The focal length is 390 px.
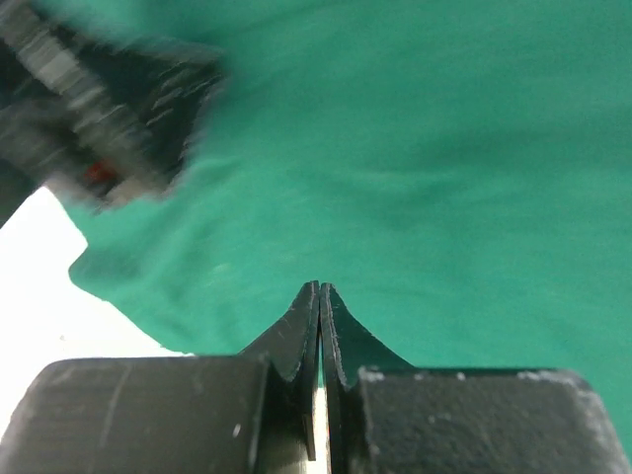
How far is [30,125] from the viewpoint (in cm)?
12.9

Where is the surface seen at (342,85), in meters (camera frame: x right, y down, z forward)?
(0.009, -0.076, 0.187)

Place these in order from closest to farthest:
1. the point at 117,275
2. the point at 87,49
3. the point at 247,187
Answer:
the point at 87,49
the point at 247,187
the point at 117,275

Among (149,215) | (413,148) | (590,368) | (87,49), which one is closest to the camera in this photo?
(87,49)

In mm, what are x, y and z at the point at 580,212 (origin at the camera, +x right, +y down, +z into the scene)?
(112, -13, 167)

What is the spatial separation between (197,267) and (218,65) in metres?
0.192

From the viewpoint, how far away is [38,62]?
4.79 inches

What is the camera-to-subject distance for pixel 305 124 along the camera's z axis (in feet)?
0.687

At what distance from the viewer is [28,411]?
0.103ft

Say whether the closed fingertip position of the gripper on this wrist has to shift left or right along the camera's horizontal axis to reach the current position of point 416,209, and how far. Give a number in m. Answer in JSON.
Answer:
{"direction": "right", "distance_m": 0.050}

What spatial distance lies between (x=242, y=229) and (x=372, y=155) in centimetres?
12.3

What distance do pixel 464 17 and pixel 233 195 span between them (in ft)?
0.574

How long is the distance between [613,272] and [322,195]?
0.493ft

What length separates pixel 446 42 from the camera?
0.512 ft

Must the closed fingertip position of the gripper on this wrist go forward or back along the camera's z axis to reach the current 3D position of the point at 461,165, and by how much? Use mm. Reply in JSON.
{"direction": "forward", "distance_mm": 31}

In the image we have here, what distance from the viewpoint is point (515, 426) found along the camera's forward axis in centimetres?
3.0

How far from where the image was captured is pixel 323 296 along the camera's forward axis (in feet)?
0.410

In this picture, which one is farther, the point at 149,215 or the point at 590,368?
the point at 149,215

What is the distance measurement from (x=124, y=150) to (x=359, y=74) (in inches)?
4.23

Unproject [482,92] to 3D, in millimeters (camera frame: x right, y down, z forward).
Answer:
(66, -62, 160)

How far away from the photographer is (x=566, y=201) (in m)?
0.168

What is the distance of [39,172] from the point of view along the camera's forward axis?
0.459 ft

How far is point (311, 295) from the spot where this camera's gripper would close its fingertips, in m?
0.024

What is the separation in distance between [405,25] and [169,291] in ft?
1.091

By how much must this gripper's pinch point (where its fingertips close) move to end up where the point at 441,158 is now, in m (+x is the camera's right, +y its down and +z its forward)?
(0.057, -0.058, 0.034)

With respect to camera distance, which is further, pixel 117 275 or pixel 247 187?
pixel 117 275
